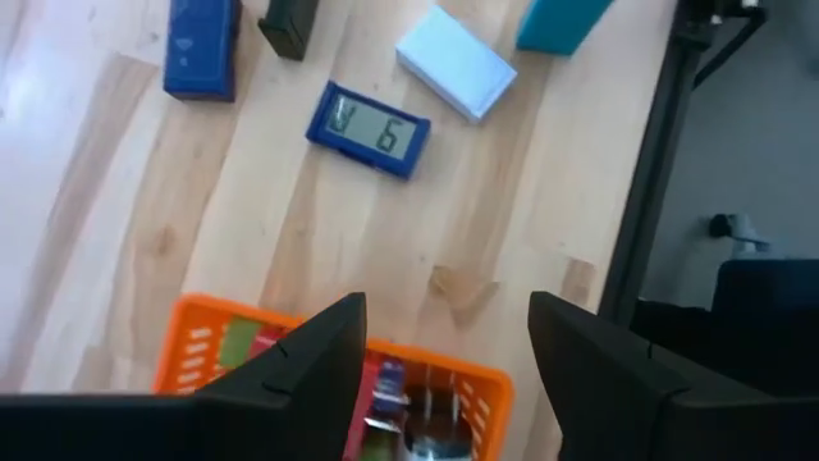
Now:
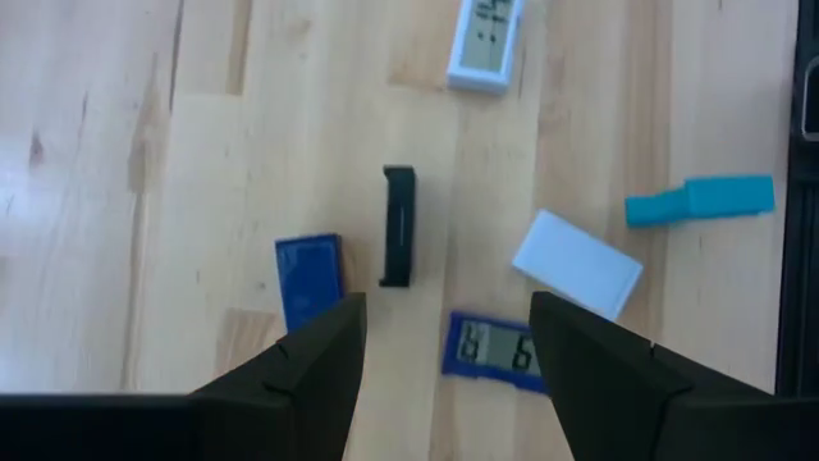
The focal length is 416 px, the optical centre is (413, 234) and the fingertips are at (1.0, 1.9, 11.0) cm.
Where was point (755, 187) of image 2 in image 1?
out of view
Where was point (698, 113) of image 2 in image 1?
out of view
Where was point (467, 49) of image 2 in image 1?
out of view
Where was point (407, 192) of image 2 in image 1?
out of view
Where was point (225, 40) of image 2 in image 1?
out of view
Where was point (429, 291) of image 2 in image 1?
[318, 69]
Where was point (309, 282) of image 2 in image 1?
[197, 24]
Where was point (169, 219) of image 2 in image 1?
out of view
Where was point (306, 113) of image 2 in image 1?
out of view
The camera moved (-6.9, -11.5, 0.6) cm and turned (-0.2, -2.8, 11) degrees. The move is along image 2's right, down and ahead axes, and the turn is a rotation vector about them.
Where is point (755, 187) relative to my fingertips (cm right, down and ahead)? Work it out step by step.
In image 1: out of view, so can't triangulate
Estimated depth ~ 16.7 cm
Right of the camera ~ 14.0 cm
Down from the camera ~ -1.9 cm
Offset = (right, down, depth) - fingertips = (14.0, -1.9, 16.7) - (1.0, 1.9, 11.0) = (13.0, -3.8, 5.7) cm
If I closed now, would that point be between the fingertips? no
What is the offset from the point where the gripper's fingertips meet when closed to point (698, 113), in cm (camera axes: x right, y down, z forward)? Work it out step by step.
In image 1: out of view, so can't triangulate
Estimated depth ~ 22.7 cm
Right of the camera ~ 15.8 cm
Down from the camera ~ -6.7 cm
Offset = (right, down, depth) - fingertips = (15.8, -6.7, 22.7) - (1.0, 1.9, 11.0) = (14.8, -8.6, 11.7) cm
If I closed now, would that point be between the fingertips? no
